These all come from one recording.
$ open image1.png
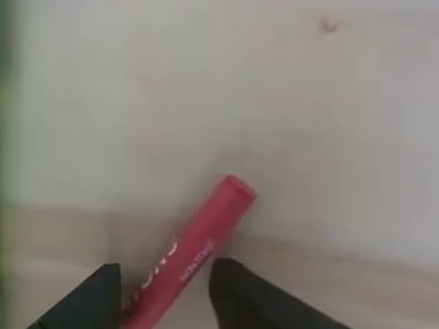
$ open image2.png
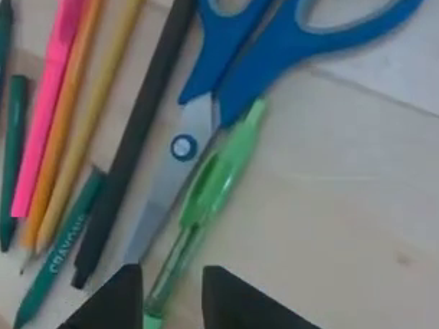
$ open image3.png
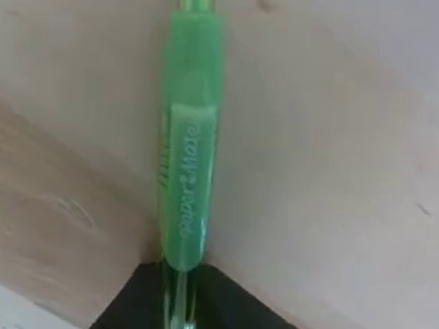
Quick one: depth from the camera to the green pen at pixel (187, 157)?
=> about 9.4 cm
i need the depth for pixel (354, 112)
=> about 10.2 cm
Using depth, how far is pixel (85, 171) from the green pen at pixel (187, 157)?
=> about 2.2 cm
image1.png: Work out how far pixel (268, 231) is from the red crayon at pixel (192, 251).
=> about 1.7 cm
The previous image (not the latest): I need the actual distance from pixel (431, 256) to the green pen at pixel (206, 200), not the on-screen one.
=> about 8.1 cm
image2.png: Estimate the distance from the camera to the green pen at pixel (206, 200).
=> about 18.9 cm
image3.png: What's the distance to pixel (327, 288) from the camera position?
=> about 11.9 cm
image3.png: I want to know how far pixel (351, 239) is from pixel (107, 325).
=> about 6.5 cm
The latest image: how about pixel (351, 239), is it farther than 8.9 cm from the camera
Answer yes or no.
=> yes
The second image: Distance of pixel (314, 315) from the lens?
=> about 18.1 cm
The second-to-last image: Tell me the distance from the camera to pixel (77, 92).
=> about 21.4 cm
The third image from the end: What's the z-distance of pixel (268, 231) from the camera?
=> about 10.1 cm
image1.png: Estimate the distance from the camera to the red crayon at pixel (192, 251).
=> about 9.6 cm
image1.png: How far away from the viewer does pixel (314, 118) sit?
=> about 9.6 cm
